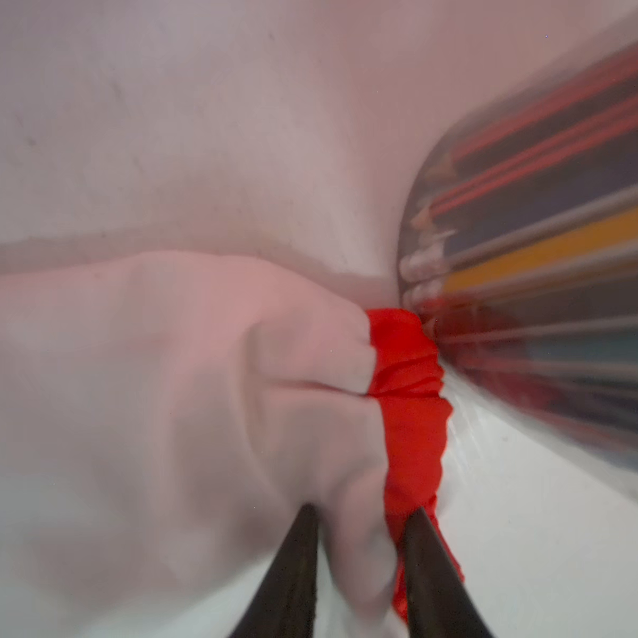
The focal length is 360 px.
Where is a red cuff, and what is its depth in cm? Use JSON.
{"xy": [406, 373], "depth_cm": 8.1}
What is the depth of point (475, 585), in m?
0.12
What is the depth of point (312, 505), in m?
0.08
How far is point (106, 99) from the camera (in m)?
0.07
